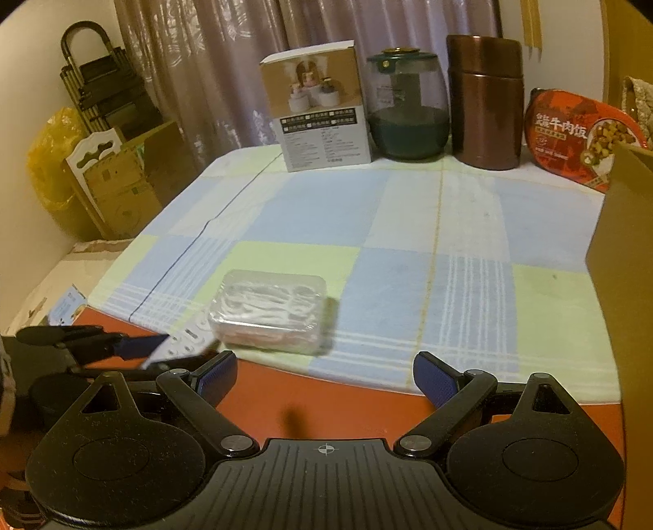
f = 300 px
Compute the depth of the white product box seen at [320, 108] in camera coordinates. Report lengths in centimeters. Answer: 37.2
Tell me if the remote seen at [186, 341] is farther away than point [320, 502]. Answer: yes
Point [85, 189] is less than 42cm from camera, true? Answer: no
